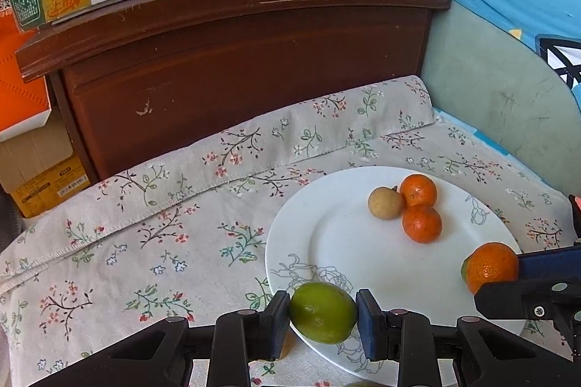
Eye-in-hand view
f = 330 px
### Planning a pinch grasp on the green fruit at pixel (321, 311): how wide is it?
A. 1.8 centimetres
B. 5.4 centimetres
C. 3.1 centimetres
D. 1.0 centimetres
C

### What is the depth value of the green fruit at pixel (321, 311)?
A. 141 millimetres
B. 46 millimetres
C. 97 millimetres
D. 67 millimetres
A

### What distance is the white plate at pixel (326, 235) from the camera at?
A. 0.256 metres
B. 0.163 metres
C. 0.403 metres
A

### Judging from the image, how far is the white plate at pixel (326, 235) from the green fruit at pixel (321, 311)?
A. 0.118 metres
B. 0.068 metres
A

